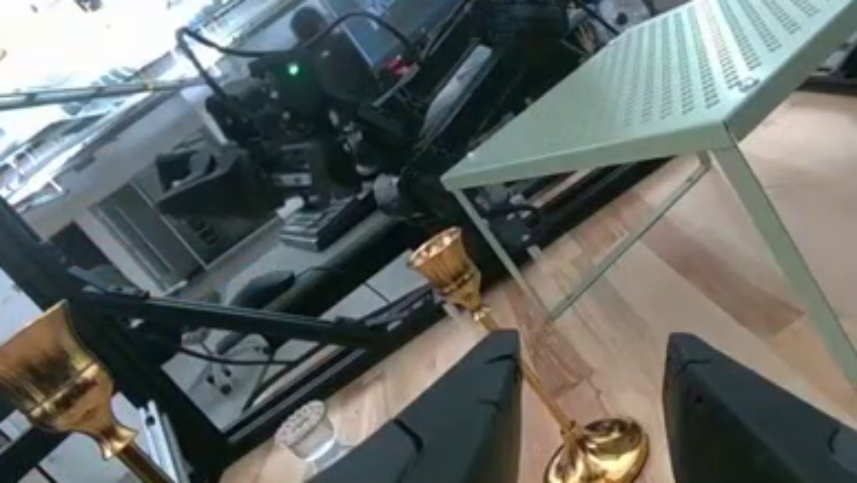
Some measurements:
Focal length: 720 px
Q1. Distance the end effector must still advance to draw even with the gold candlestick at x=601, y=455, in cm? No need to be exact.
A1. 24 cm

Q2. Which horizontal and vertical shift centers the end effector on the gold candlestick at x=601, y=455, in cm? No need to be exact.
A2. right 3 cm and down 20 cm

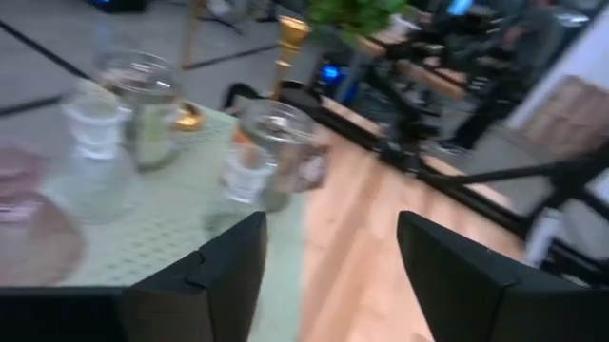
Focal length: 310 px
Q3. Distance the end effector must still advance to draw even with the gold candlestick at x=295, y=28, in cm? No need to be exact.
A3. 25 cm

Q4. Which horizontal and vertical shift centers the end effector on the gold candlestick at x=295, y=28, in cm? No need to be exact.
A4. left 2 cm and up 9 cm

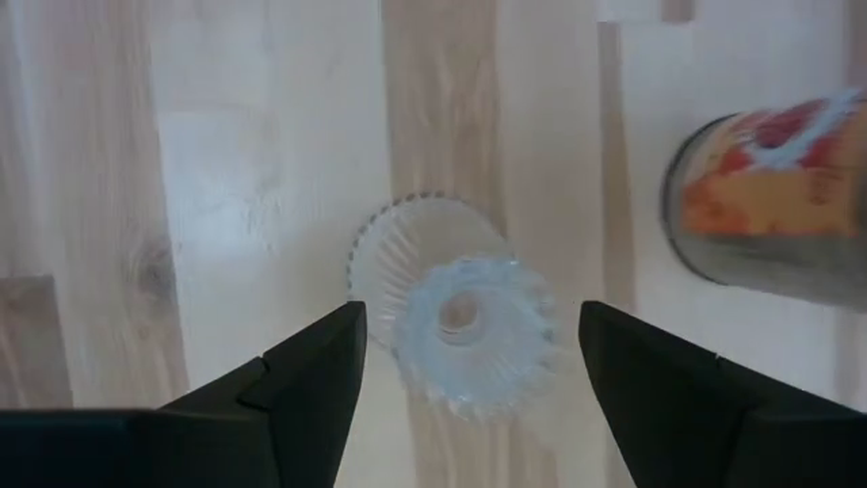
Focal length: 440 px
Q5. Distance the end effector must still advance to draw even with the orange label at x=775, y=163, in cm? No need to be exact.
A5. 5 cm

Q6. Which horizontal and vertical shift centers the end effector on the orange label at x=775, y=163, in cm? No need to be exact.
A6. right 11 cm and up 3 cm

